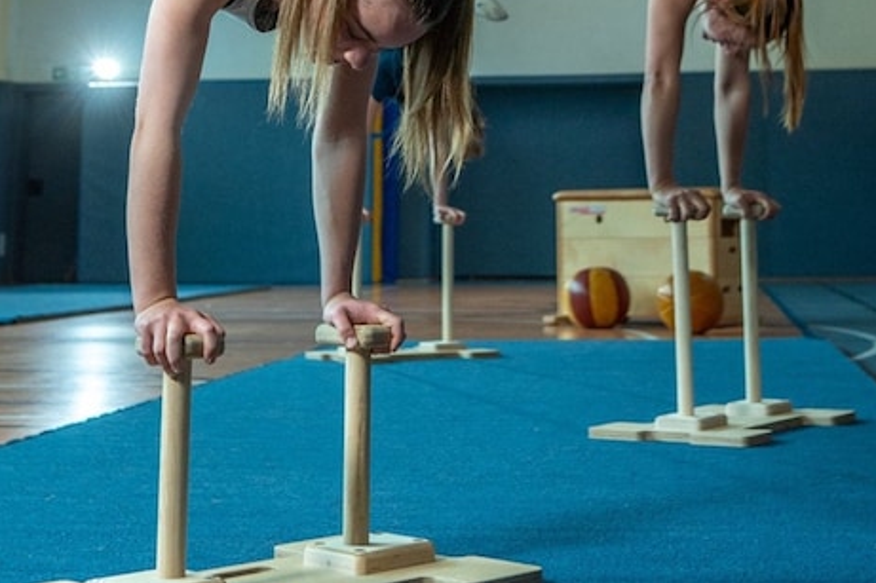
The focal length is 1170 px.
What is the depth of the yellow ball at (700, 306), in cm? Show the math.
Opposite edges: (655, 301), (724, 301)
Physical size ≈ 28.0 cm
Size in the image = 724 − 655 = 69 px
Depth = focal length × physical size ÷ size in the image = 1170 × 28.0 ÷ 69 = 474.8 cm
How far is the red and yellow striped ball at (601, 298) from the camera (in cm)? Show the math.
Opposite edges: (566, 298), (629, 298)
Physical size ≈ 27.7 cm
Size in the image = 629 − 566 = 63 px
Depth = focal length × physical size ÷ size in the image = 1170 × 27.7 ÷ 63 = 514.4 cm
